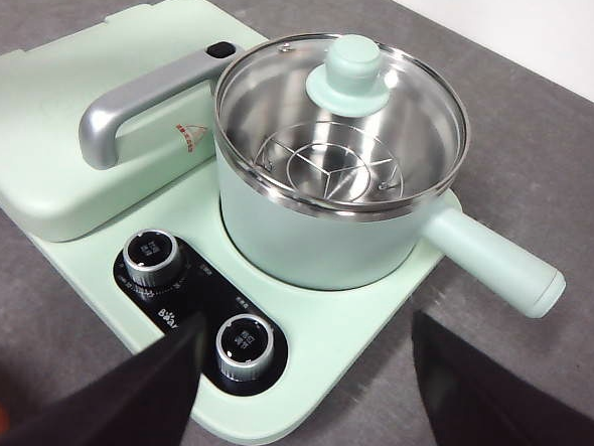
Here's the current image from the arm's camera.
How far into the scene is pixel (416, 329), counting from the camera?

The camera is 11.7 centimeters from pixel (416, 329).

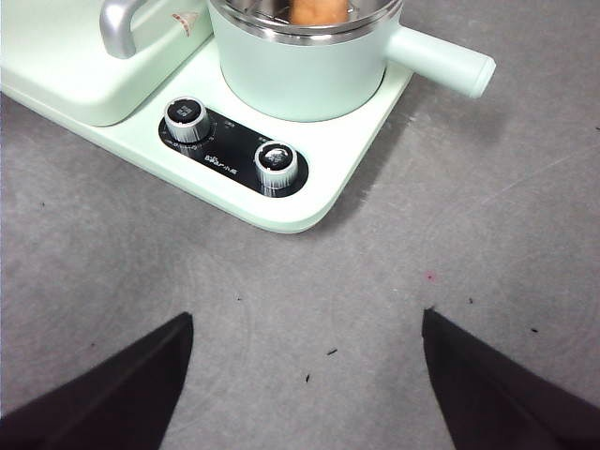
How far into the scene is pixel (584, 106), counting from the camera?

The camera is 45.8 centimeters from pixel (584, 106).

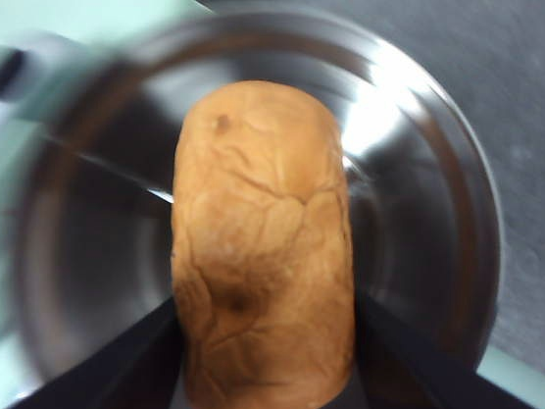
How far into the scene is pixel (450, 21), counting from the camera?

The camera is 29.0 centimeters from pixel (450, 21).

